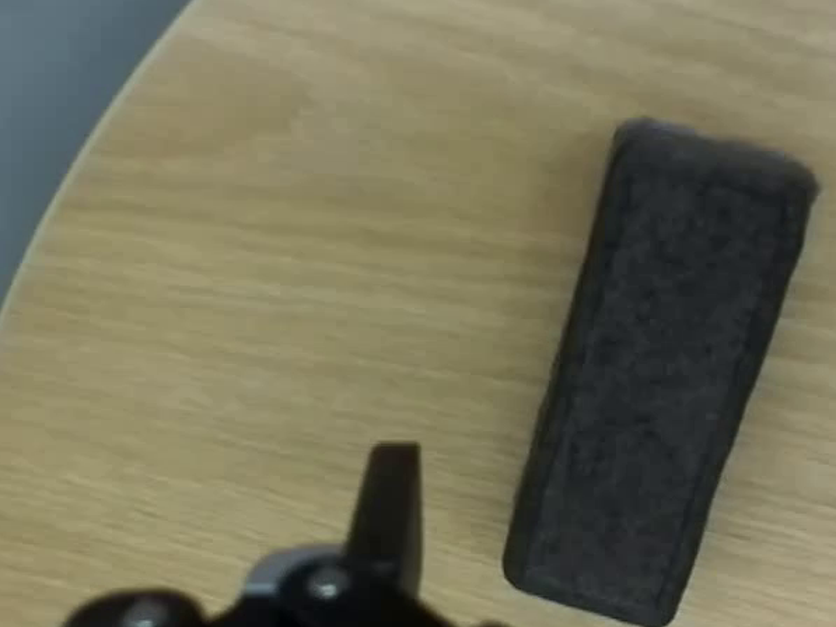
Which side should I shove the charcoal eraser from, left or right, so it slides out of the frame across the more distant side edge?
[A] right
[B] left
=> A
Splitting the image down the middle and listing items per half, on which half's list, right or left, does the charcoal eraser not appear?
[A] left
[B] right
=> A
